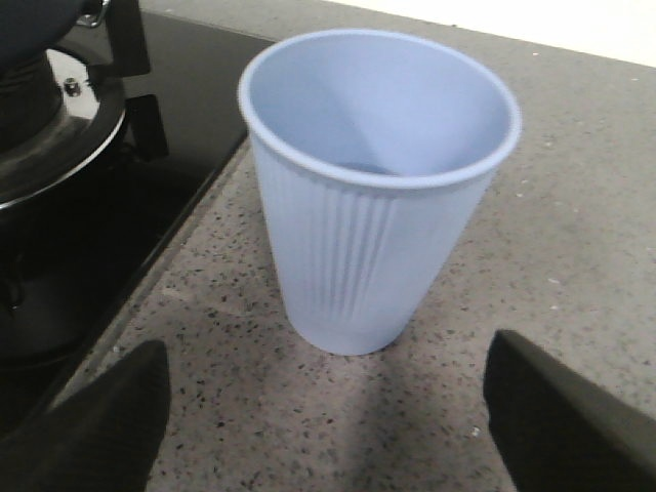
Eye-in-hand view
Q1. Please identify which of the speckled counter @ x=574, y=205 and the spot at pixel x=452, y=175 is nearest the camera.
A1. the spot at pixel x=452, y=175

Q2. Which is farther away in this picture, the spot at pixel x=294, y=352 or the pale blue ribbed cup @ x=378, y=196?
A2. the spot at pixel x=294, y=352

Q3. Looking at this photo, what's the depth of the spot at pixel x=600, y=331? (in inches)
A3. 8.9 inches

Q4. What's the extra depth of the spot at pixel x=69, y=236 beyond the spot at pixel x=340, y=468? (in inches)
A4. 2.2 inches

